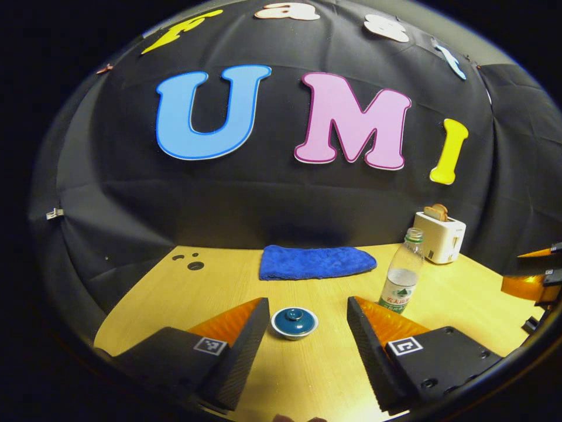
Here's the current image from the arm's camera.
By my estimate, the surface at <271, 96> is 16.0 inches from the camera.
The distance of the surface at <342, 316> from the surface at <392, 246> is about 17.9 inches.
The depth at the surface at <324, 311> is 13.3 inches.
The camera sees the surface at <342, 316> at a depth of 12.4 inches.
The surface at <174, 303> and the surface at <271, 96> are 24.4 inches apart.
Seen from the camera, of the surface at <174, 303> and the surface at <326, 279> the further one is the surface at <326, 279>.
The camera sees the surface at <392, 246> at a depth of 24.8 inches.
Along the camera's viewing axis, the surface at <292, 257> is 21.6 inches out.
